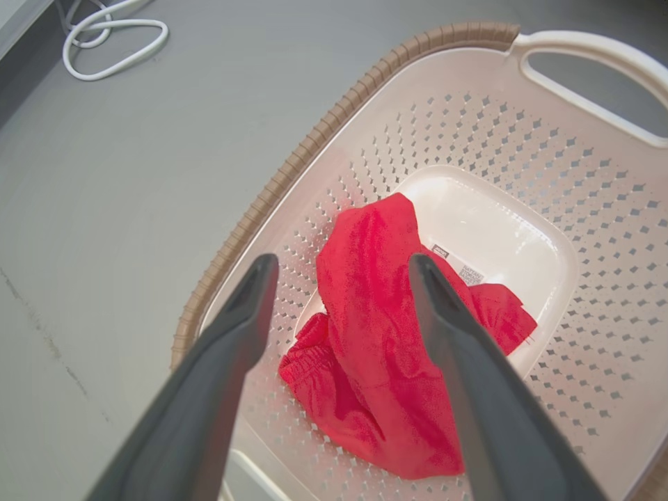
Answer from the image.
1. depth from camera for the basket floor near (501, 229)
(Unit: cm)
30.7cm
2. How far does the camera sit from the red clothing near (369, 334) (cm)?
23.6cm
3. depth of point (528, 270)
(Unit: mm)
296mm
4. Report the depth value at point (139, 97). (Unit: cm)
43.1cm
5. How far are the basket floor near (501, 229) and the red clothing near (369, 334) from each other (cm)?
16.9cm
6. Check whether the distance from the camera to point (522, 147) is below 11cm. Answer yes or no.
No
